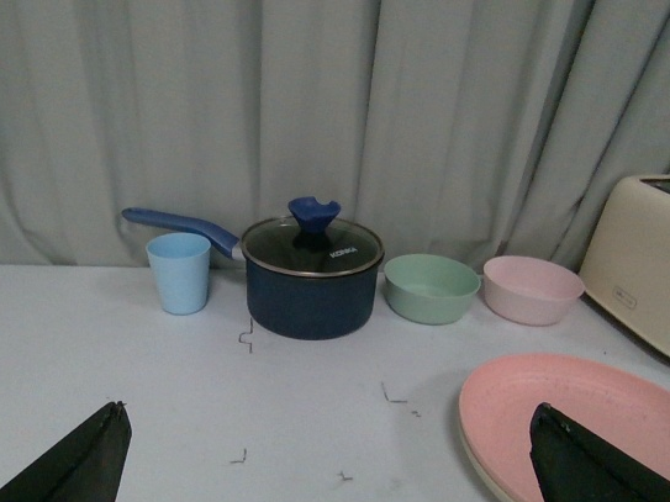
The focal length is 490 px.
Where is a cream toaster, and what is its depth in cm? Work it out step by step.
Position in the image: (639, 247)
Edge pixels: (624, 178), (624, 325)
Size in pixels = 325 - 178 = 147 px
Actual size ≈ 18.2 cm
Distance = focal length × actual size / size in pixels = 490 × 18.2 / 147 = 60.7 cm
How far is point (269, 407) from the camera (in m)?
0.479
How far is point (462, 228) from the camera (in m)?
0.676
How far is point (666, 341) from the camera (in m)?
0.538
